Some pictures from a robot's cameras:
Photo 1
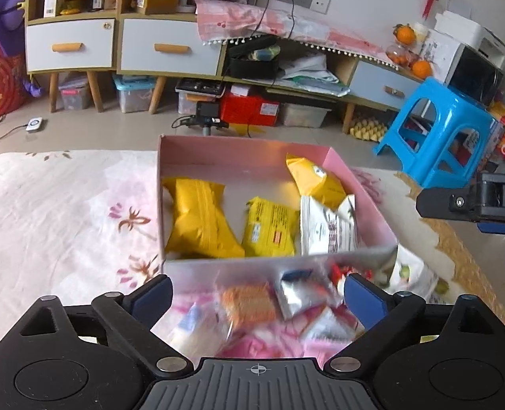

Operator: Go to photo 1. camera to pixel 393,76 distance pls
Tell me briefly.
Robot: Maybe 113.0 cm.
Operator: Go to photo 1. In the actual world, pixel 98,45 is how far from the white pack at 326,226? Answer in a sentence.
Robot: It's about 101.3 cm.
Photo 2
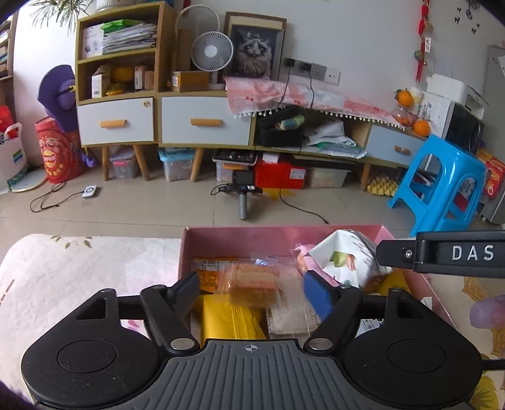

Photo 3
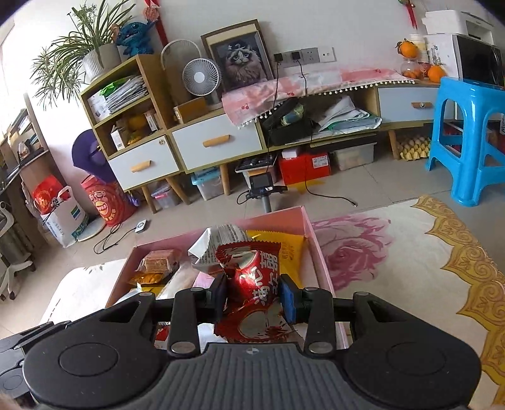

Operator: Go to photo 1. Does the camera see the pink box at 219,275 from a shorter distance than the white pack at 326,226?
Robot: yep
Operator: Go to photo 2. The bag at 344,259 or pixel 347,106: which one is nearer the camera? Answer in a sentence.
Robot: I'd say the bag at 344,259.
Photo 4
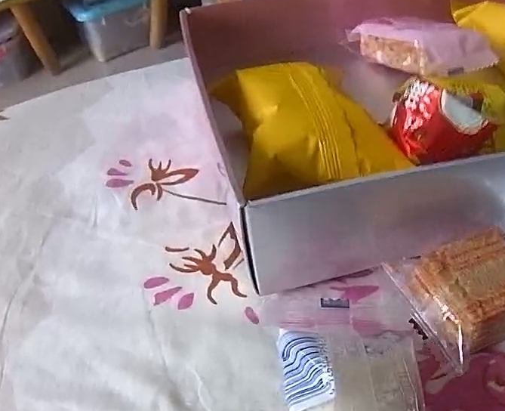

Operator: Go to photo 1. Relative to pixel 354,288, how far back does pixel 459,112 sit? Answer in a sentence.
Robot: My estimate is 74.6 cm.
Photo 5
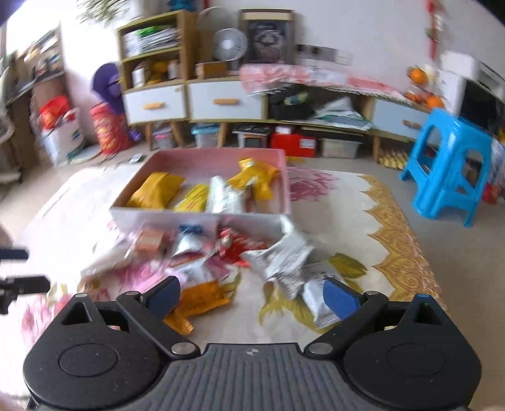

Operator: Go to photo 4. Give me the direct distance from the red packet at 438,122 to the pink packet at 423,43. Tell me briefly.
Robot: approx 9.9 cm
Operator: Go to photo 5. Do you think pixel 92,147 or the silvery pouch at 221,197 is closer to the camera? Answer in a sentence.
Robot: It's the silvery pouch at 221,197.
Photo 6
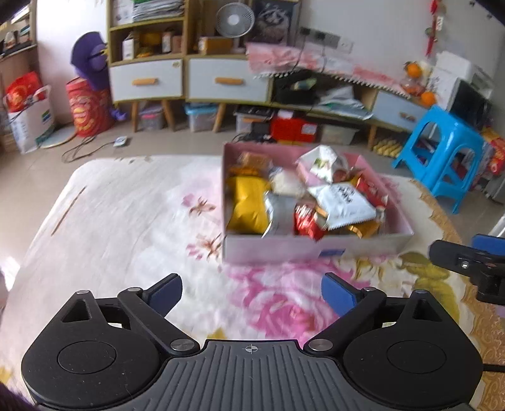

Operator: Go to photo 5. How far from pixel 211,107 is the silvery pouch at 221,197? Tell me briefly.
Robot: About 94.7 cm apart.
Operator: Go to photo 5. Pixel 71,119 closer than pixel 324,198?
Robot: nope
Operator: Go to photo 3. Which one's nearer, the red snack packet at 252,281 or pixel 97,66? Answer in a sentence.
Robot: The red snack packet at 252,281 is closer to the camera.
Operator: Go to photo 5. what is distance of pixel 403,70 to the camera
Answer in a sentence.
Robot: The camera is 95.7 cm from pixel 403,70.
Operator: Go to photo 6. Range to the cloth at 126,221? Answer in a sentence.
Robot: The cloth at 126,221 sits about 29.3 cm away.
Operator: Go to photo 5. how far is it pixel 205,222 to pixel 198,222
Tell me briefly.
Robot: roughly 1.0 cm
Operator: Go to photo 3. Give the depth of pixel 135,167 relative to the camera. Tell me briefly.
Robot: Around 102.6 cm.
